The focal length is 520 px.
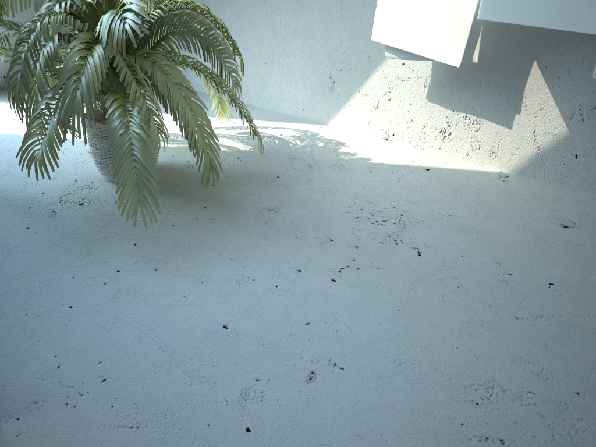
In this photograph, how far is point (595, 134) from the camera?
2059 millimetres

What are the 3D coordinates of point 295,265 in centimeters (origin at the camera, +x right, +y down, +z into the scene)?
(-1, 14, 170)

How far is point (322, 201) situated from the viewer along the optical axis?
2062 millimetres

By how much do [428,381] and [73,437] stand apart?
843mm

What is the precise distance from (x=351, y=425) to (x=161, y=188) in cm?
131

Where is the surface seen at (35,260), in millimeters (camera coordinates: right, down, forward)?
(-862, 121, 1692)

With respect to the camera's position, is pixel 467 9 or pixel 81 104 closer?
pixel 81 104

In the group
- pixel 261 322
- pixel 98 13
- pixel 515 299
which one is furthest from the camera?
pixel 98 13

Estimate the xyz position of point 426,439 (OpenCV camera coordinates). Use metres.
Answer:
(0.29, 0.48, 1.16)

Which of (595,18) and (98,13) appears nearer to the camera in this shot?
(595,18)

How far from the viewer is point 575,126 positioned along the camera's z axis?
2.09 meters

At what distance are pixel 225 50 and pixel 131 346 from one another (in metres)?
1.26

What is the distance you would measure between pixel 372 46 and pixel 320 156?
1.88ft

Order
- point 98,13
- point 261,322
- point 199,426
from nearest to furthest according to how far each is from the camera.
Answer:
1. point 199,426
2. point 261,322
3. point 98,13

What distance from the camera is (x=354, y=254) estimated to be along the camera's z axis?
1.76 meters

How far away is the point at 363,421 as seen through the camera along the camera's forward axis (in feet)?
3.93

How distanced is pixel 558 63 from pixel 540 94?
13 centimetres

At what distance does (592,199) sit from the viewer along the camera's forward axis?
2.12m

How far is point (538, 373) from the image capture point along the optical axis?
1.33 meters

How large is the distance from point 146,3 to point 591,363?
6.53 feet

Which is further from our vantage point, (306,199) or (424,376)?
(306,199)

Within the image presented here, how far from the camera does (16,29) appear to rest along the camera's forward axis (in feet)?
5.90

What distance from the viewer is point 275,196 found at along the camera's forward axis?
209cm
